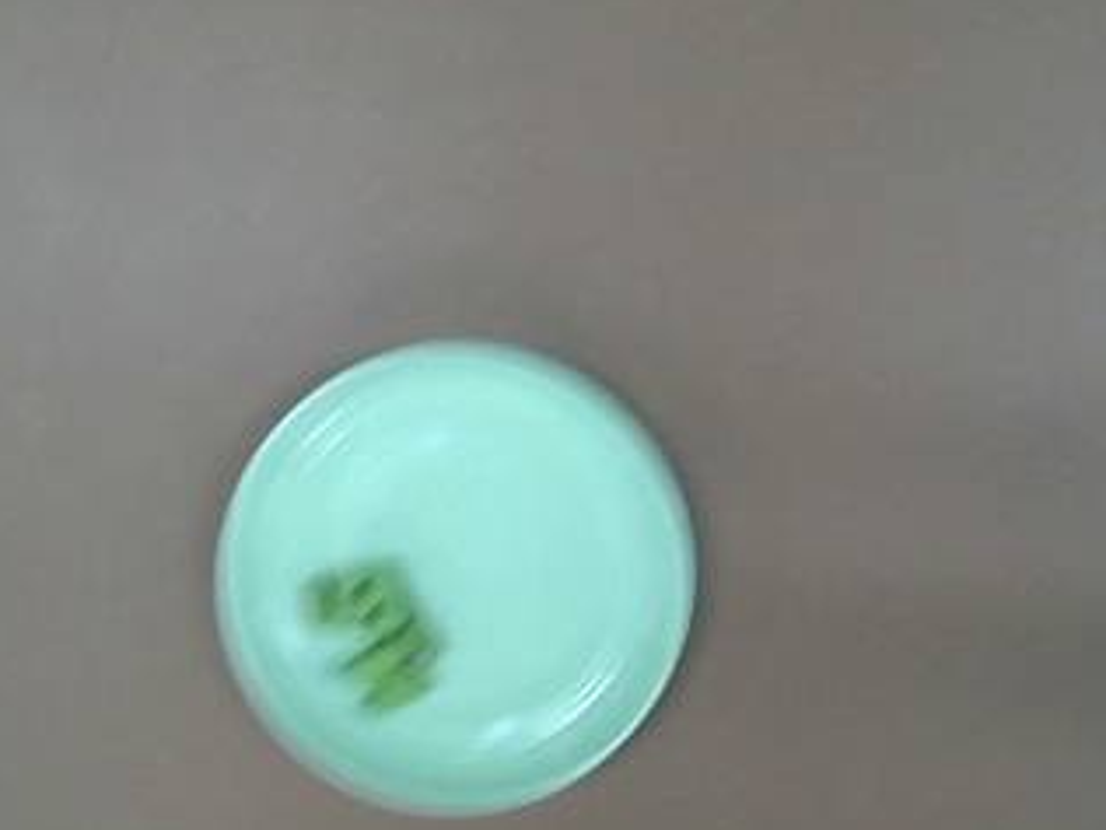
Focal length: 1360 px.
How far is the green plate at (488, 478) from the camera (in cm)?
58.1
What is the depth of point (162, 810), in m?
0.621
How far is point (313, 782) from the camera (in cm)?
61.6
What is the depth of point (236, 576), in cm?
58.6
